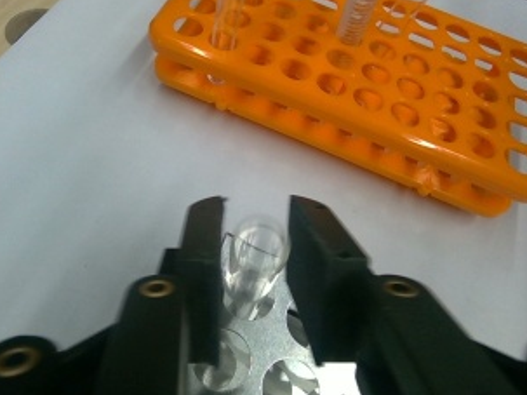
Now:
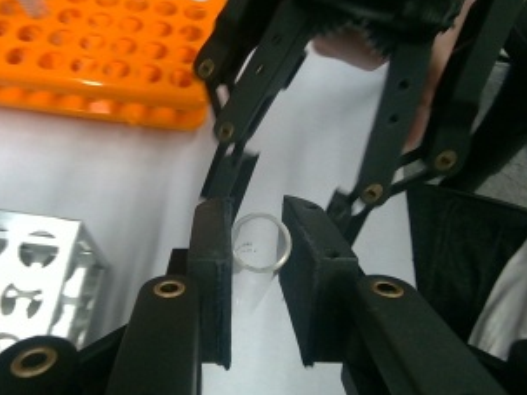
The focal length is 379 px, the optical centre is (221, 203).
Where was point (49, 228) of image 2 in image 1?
hidden
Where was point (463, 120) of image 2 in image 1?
moved
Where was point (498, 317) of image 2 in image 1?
out of view
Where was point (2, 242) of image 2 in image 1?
hidden
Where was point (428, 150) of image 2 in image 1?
moved
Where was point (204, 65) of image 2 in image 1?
moved
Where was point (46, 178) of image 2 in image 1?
hidden
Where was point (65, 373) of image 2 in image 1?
on the gripper
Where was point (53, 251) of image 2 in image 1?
hidden
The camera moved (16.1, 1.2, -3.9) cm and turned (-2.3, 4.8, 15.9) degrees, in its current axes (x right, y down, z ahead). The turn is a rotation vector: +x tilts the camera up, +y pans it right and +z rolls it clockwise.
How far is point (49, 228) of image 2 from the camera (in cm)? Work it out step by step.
In image 1: hidden, so can't triangulate
Depth by eye ~ 17.9 cm
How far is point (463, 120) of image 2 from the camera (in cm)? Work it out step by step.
In image 1: it moved, so can't triangulate
Depth by eye ~ 10.9 cm
